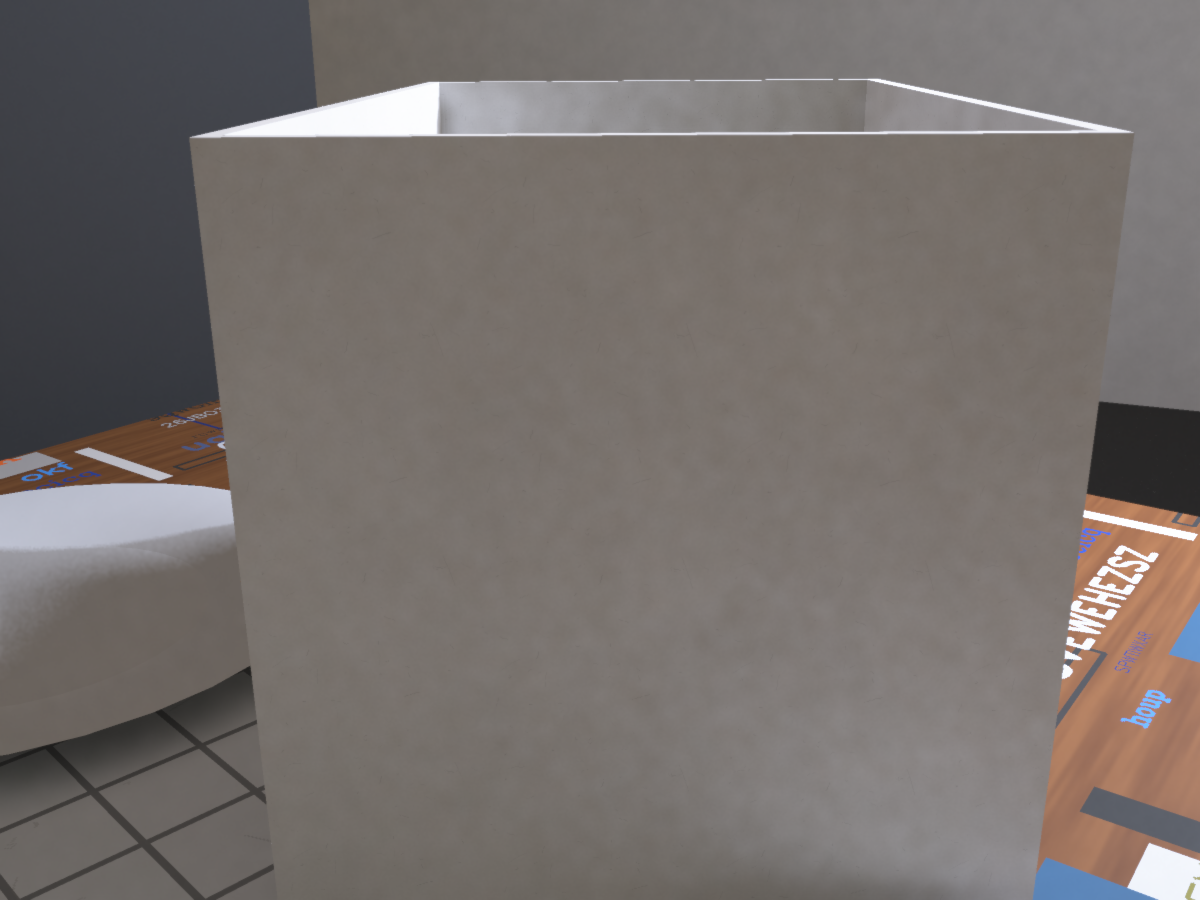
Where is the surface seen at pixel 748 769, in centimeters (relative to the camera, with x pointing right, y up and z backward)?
(3.8, -8.1, -30.6)

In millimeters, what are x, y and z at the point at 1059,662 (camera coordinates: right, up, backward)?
(111, -52, -293)

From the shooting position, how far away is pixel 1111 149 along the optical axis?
0.830 feet

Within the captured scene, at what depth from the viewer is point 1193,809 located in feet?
1.294

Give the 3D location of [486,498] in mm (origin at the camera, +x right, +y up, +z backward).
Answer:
(-27, -11, -284)

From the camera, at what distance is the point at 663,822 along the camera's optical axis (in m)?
0.312

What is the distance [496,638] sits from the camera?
0.972 feet

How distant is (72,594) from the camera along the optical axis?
1.776 feet

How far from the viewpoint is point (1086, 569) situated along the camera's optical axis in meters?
0.570

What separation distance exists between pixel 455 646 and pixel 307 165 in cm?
11.9

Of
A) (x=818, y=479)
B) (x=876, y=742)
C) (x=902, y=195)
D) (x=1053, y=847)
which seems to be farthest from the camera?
(x=1053, y=847)

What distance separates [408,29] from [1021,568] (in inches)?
161.44

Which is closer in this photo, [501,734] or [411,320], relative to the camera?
[411,320]

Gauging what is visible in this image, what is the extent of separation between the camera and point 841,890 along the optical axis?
0.317 meters

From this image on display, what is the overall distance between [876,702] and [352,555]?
133 millimetres

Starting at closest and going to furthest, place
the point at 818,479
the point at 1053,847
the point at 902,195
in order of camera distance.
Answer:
1. the point at 902,195
2. the point at 818,479
3. the point at 1053,847

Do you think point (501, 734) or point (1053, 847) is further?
point (1053, 847)

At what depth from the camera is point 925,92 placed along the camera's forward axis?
0.418m

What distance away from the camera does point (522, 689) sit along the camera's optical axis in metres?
0.301

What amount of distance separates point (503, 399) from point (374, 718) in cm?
9.1

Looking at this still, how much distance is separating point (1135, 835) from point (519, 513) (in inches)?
9.35

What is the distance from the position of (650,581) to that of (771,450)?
43mm

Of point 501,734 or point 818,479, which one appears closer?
point 818,479
